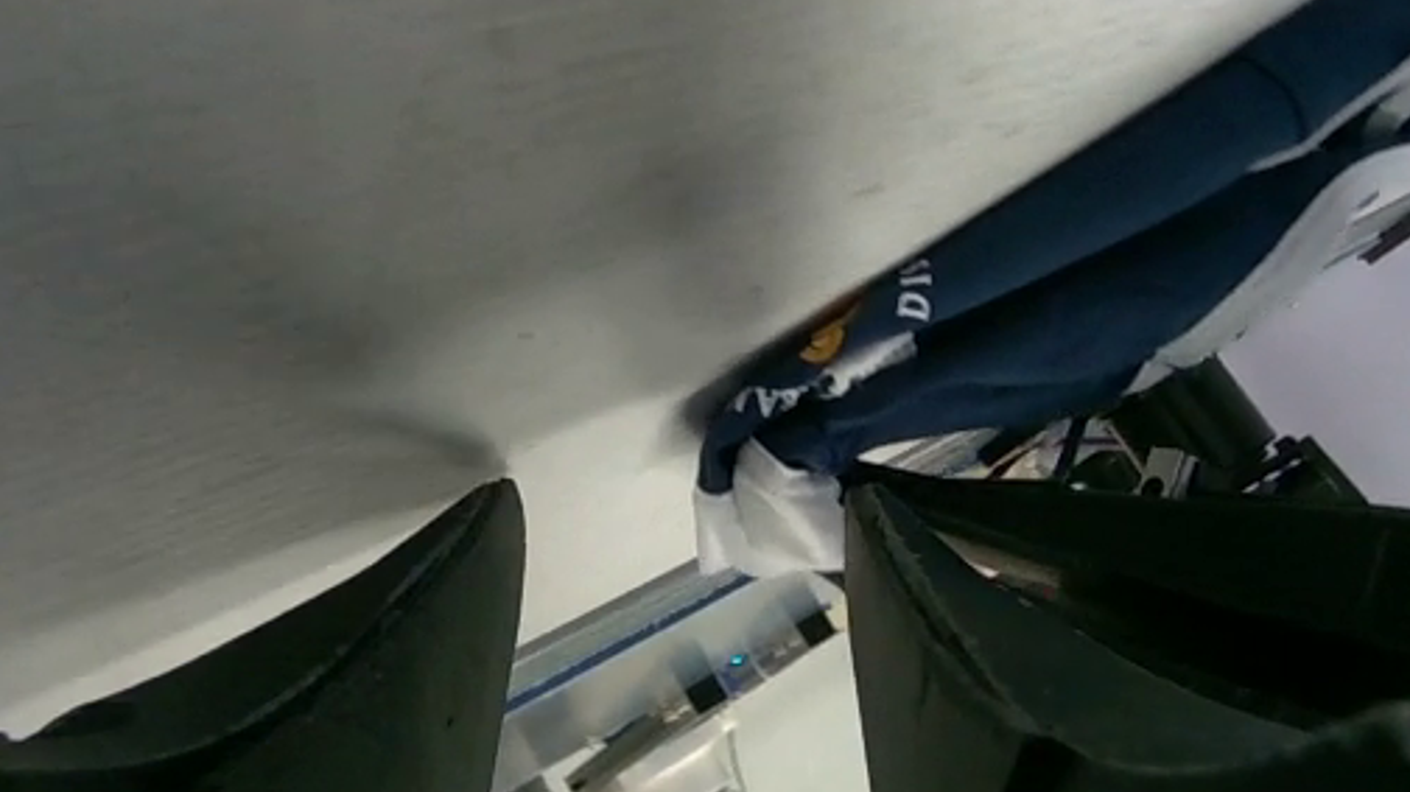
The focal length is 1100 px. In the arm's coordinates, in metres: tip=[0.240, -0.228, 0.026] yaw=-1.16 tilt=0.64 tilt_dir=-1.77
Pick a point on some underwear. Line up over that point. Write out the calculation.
Underwear: at (1151, 228)
Going straight down, the gripper lands at: (628, 403)
Gap right in the picture ≈ 0.082 m
Gap up in the picture ≈ -0.004 m
Picture right, in the arm's axes = (cos(yaw), sin(yaw)) = (cos(-1.16), sin(-1.16)) = (0.399, -0.917)
Picture up, in the arm's axes = (-sin(yaw), cos(yaw)) = (0.917, 0.399)
Move = gap right * picture right + gap up * picture up = 0.082 * (0.399, -0.917) + (-0.004) * (0.917, 0.399) = (0.029, -0.077) m
Target = tip + move = (0.240, -0.228) + (0.029, -0.077) = (0.269, -0.305) m
Length of the move = sqrt(0.029^2 + (-0.077)^2) = 0.082 m
Lined up to begin with (within 0.02 m)? 0.082 >= 0.02, so no
